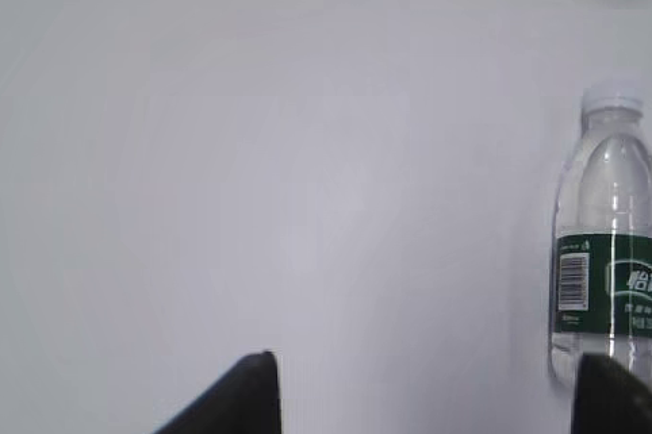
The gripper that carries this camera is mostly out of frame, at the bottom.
> Estimate depth: the bottle at (610, 249). Measure in centimetres. Round it.
36cm.
> Please say whether the bottle at (610, 249) lies to the right of the robot's hand.
Yes.
